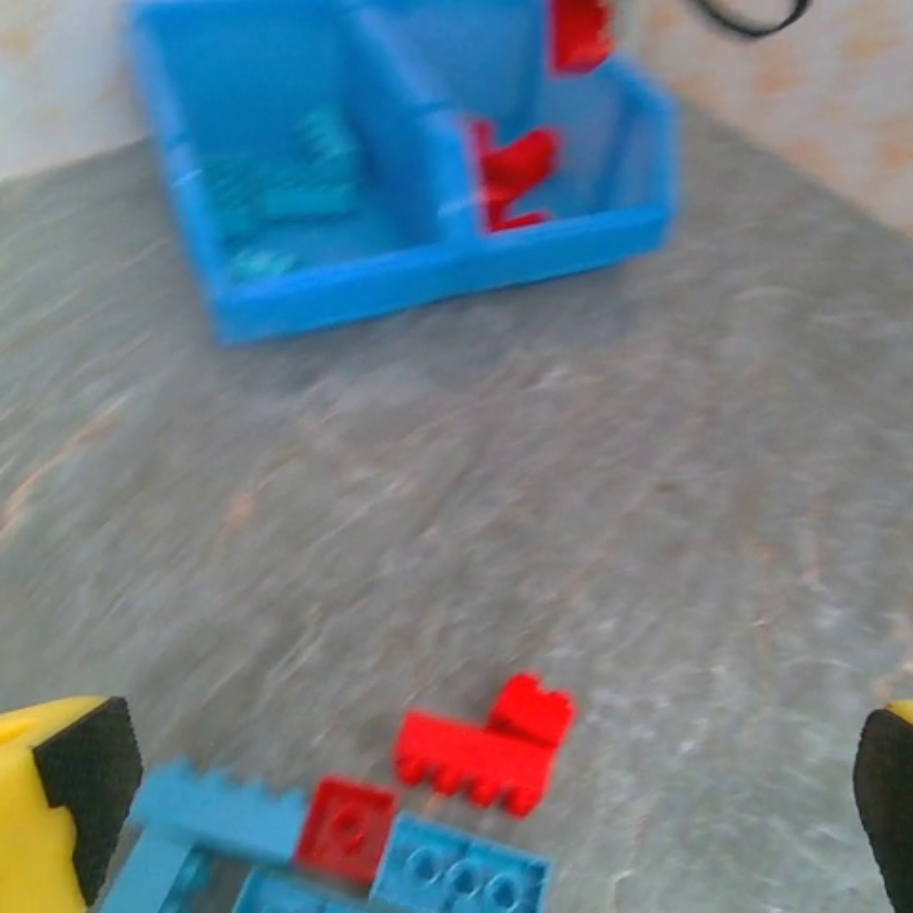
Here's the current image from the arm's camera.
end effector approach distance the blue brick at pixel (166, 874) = 105 millimetres.
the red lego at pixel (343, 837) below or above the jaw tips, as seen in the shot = Below.
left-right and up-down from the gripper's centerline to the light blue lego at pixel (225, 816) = Left: 103 millimetres, down: 172 millimetres.
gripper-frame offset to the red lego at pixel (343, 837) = Left: 60 millimetres, down: 188 millimetres, forward: 127 millimetres.
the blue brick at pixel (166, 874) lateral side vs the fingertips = Left.
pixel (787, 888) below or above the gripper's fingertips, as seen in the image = Below.
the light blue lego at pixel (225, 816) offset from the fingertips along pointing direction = 122 millimetres.
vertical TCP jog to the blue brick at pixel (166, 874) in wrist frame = Down: 180 millimetres.
